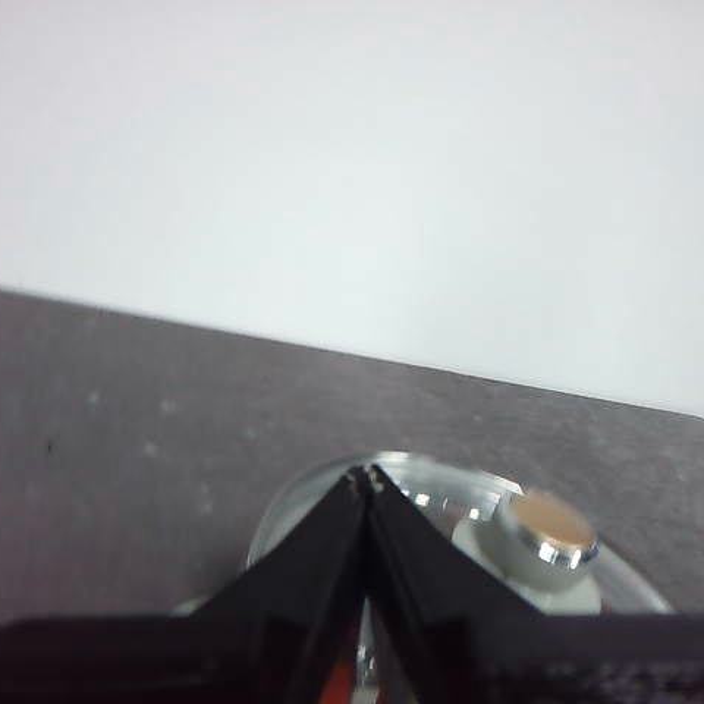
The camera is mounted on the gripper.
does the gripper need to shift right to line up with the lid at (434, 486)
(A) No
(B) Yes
(B)
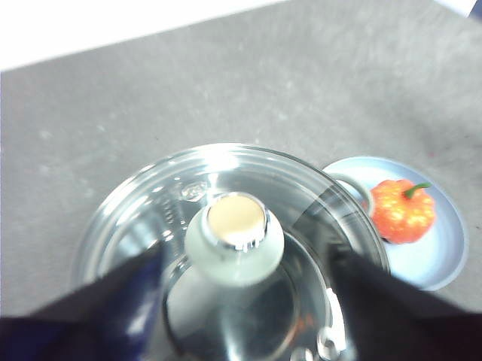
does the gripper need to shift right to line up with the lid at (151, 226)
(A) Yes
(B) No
(B)
